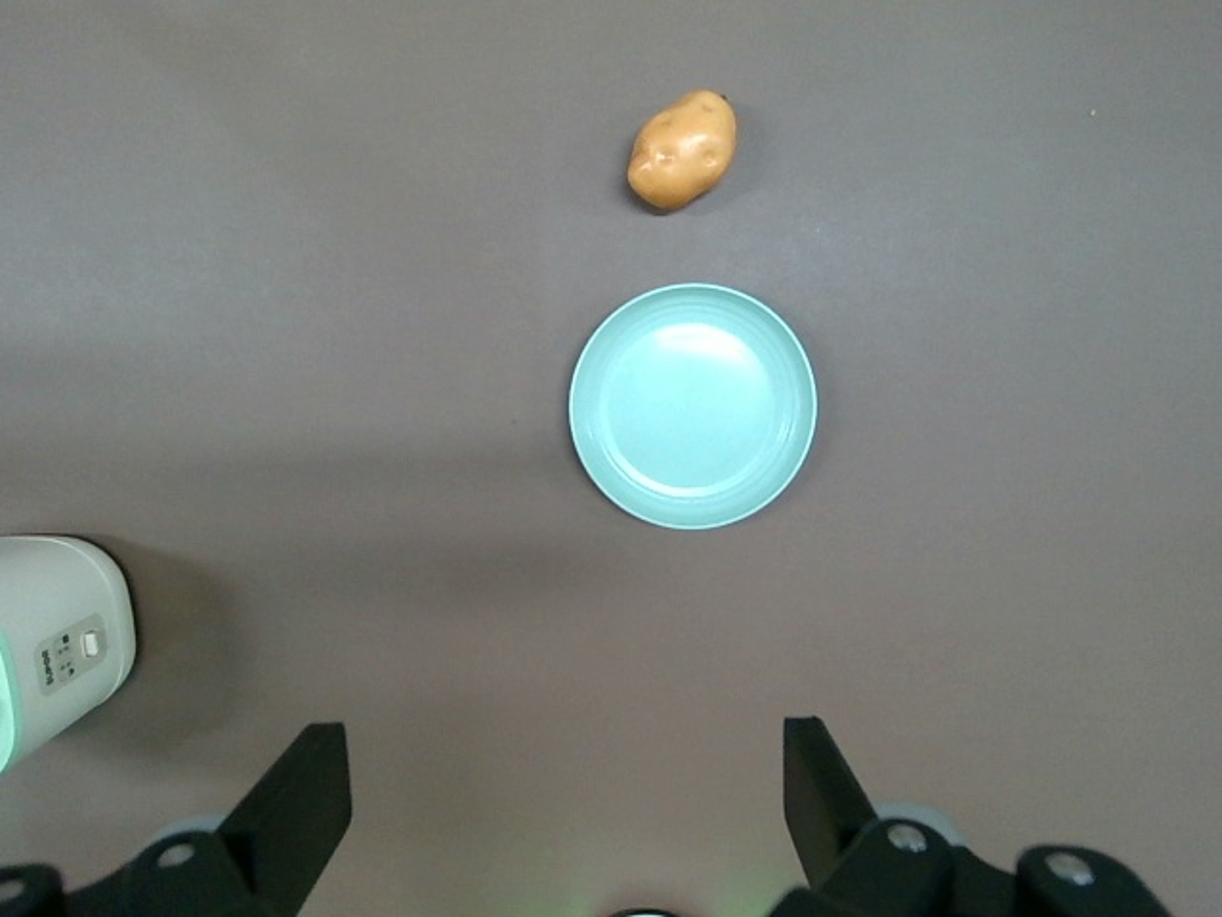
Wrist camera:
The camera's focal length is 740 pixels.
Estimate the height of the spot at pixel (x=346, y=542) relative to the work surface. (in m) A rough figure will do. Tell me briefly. Its height is 0.00 metres.
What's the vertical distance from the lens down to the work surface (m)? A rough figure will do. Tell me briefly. It's 0.62 metres up.
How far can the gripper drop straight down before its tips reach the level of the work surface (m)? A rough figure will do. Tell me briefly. The tips are 0.47 metres up.
